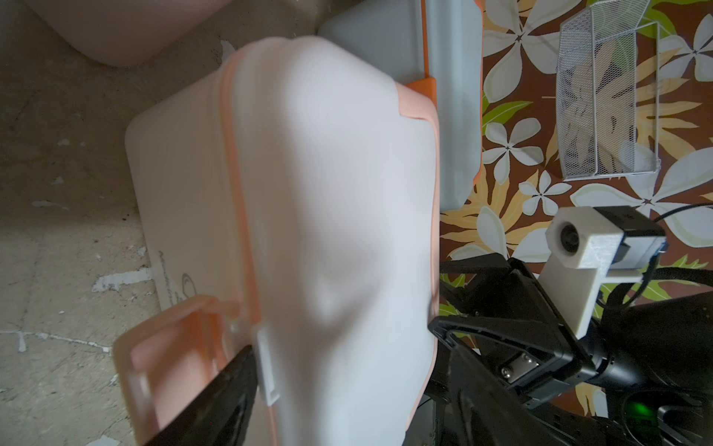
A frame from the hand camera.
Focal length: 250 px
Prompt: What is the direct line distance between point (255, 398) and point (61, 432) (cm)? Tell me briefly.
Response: The distance of point (255, 398) from point (61, 432) is about 14.8cm.

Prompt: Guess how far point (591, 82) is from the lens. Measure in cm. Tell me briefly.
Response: Seen from the camera, point (591, 82) lies at a depth of 51.8cm.

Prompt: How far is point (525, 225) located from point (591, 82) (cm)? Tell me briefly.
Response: Point (525, 225) and point (591, 82) sit about 30.6cm from each other.

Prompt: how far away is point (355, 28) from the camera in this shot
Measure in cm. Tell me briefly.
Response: The camera is separated from point (355, 28) by 25.6cm.

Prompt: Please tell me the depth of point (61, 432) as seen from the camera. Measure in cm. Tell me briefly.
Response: Looking through the camera, point (61, 432) is about 14.3cm away.

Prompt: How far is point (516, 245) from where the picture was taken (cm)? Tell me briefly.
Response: Point (516, 245) sits 62.5cm from the camera.

